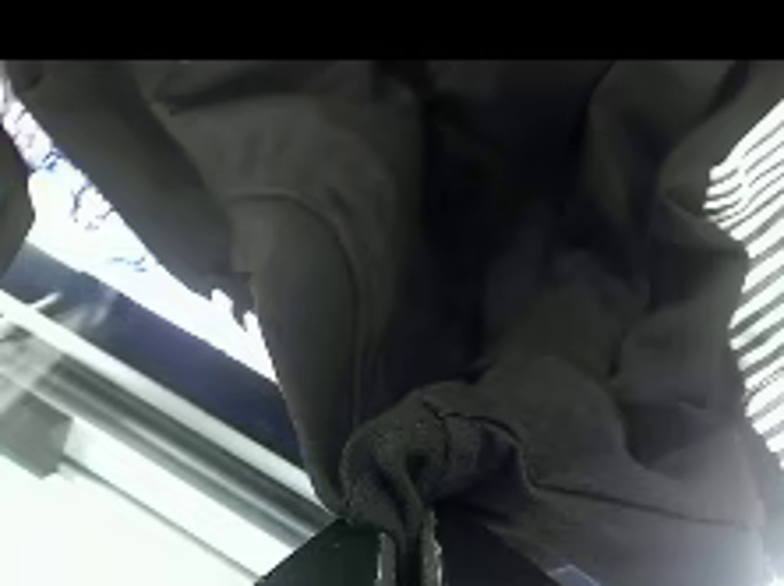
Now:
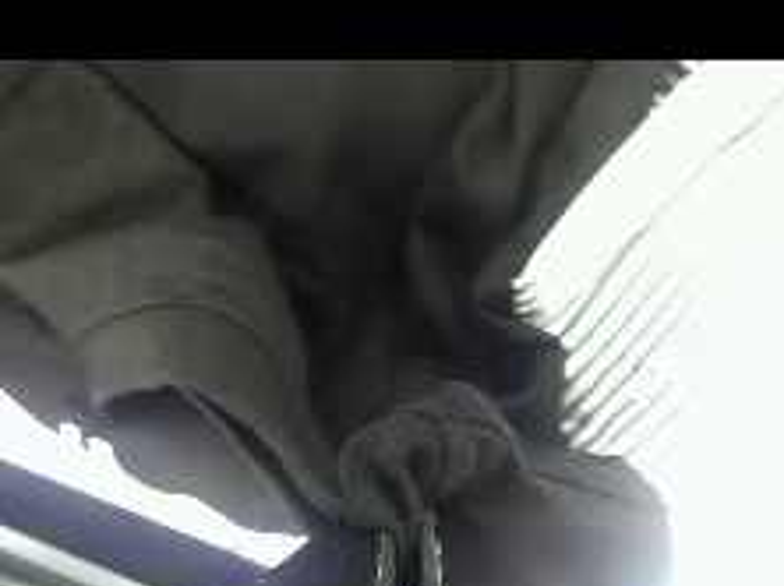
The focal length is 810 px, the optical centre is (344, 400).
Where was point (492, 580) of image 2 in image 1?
on the gripper
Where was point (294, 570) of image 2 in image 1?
on the gripper
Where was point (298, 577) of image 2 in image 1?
on the gripper
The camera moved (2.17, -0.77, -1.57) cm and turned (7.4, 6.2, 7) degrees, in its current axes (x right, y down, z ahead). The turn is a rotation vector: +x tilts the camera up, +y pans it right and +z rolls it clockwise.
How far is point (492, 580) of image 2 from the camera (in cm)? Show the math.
Same point in image 1: it moves with the camera, so can't triangulate
Depth by eye ≈ 12.4 cm
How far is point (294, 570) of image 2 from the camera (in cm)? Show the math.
Same point in image 1: it moves with the camera, so can't triangulate
Depth by eye ≈ 12.6 cm
